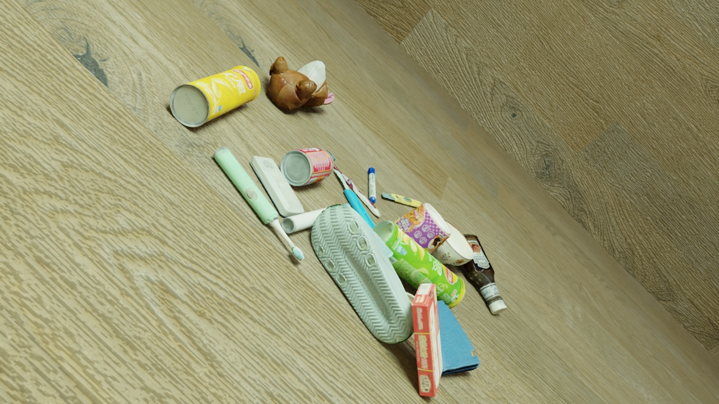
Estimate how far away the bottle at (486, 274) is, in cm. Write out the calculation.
Opposite edges: (464, 234), (502, 311)
Real size across the line of sight ~ 20.0 cm
Size in the image = sqrt((502 - 464)**2 + (311 - 234)**2) = 86 px
Focal length ~ 520 px
Depth = focal length * real size / size in the image = 520 * 20.0 / 86 = 120.9 cm
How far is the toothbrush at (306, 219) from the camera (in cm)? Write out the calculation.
Opposite edges: (282, 221), (324, 210)
Real size across the line of sight ~ 7.8 cm
Size in the image = sqrt((324 - 282)**2 + (221 - 210)**2) = 43 px
Depth = focal length * real size / size in the image = 520 * 7.8 / 43 = 94.3 cm
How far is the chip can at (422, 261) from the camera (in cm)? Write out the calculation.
Opposite edges: (373, 229), (460, 302)
Real size across the line of sight ~ 21.0 cm
Size in the image = sqrt((460 - 373)**2 + (302 - 229)**2) = 114 px
Depth = focal length * real size / size in the image = 520 * 21.0 / 114 = 95.8 cm
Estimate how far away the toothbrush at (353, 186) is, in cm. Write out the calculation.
Opposite edges: (328, 152), (380, 214)
Real size across the line of sight ~ 17.5 cm
Size in the image = sqrt((380 - 328)**2 + (214 - 152)**2) = 81 px
Depth = focal length * real size / size in the image = 520 * 17.5 / 81 = 112.3 cm
